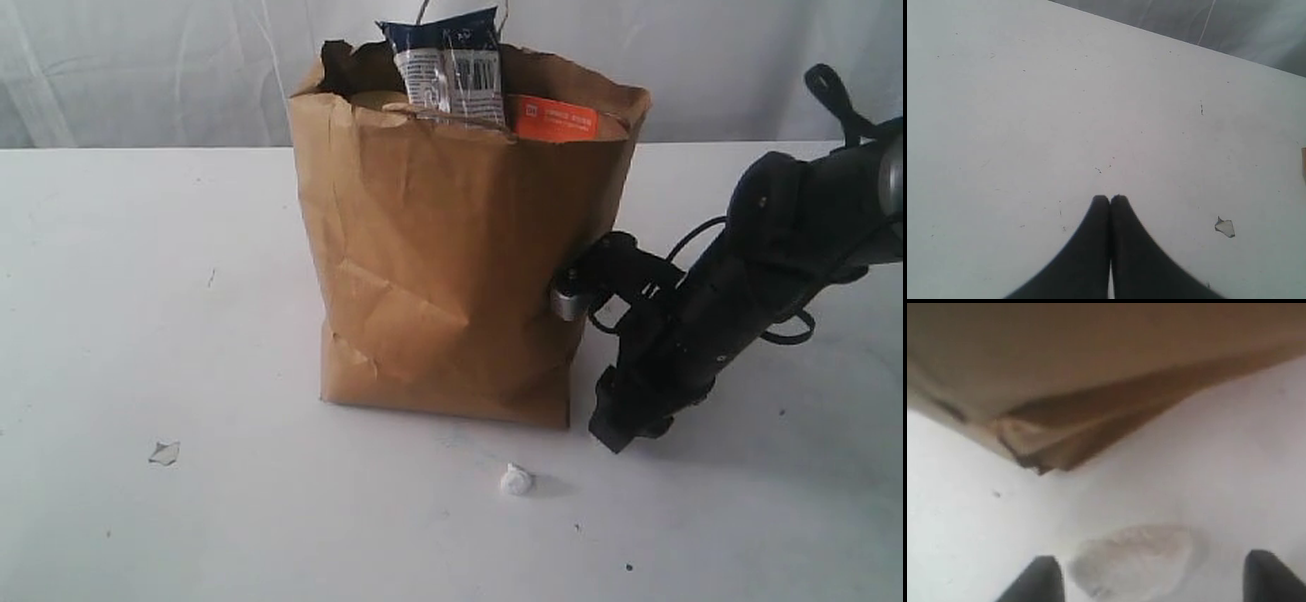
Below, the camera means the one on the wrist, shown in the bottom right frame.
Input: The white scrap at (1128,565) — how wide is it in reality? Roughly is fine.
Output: 0.02 m
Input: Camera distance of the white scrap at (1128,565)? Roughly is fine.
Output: 0.14 m
